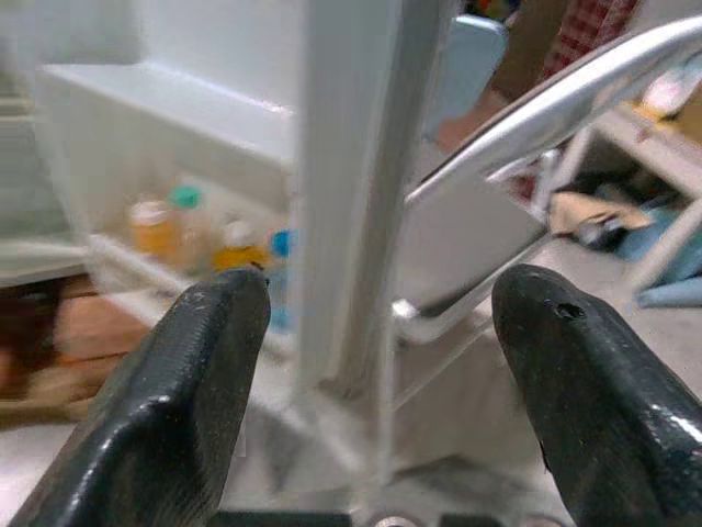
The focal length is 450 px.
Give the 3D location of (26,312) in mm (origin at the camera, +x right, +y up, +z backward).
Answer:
(-640, -99, -874)

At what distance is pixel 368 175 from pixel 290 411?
0.596 m

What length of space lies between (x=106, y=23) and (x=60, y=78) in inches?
2.69

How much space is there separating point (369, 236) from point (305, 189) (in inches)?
4.64

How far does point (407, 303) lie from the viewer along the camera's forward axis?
1.784 feet

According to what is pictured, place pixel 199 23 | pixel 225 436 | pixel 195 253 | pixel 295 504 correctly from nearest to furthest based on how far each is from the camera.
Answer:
1. pixel 225 436
2. pixel 199 23
3. pixel 195 253
4. pixel 295 504

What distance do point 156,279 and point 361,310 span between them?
0.257m

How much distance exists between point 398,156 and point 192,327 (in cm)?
32.9

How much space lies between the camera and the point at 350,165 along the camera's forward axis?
1.160 ft

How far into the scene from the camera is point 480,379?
0.935 metres

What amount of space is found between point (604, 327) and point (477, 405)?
89.6cm

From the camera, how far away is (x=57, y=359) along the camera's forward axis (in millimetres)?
873

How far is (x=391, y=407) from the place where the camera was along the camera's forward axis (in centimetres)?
66.5

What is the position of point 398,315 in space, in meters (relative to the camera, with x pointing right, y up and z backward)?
(0.054, -0.066, -0.549)

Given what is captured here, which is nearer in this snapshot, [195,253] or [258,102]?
[258,102]

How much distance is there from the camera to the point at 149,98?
393mm

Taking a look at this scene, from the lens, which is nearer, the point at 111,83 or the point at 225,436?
the point at 225,436

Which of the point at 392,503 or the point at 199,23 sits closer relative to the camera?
the point at 199,23

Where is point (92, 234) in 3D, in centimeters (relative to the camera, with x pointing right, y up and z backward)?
(-33.2, 3.5, -56.8)

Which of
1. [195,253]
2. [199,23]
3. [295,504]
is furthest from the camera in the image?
[295,504]

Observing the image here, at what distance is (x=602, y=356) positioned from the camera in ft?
0.214

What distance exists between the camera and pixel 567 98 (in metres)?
0.323

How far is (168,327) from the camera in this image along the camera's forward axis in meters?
0.067
